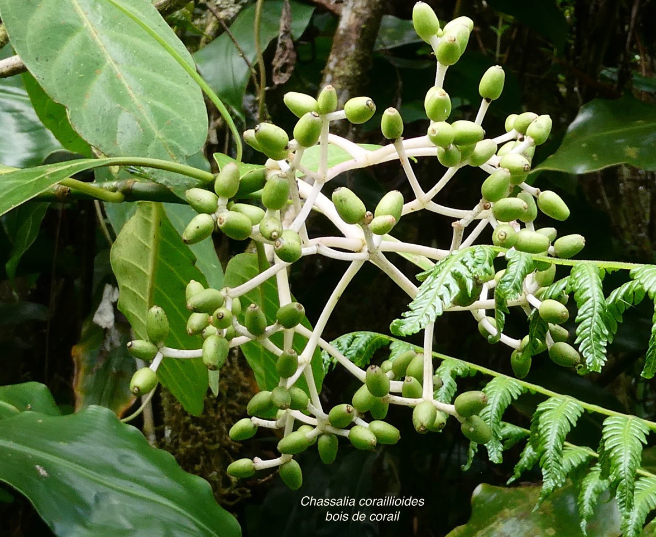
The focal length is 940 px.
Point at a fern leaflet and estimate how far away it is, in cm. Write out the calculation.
Position in the image: (589, 314)
Edge pixels: (583, 262), (598, 371)
Size in pixels = √((598 - 583)² + (371 - 262)²) = 110 px
Actual size ≈ 3.8 cm
Depth = focal length · actual size / size in pixels = 940 · 3.8 / 110 = 32.5 cm
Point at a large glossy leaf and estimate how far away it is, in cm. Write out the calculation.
Position in the image: (164, 286)
Edge pixels: (138, 204), (191, 413)
Size in pixels = √((191 - 138)² + (413 - 204)²) = 216 px
Actual size ≈ 10.2 cm
Depth = focal length · actual size / size in pixels = 940 · 10.2 / 216 = 44.4 cm
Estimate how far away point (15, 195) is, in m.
0.332
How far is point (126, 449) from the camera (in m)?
0.423
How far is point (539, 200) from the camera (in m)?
0.359
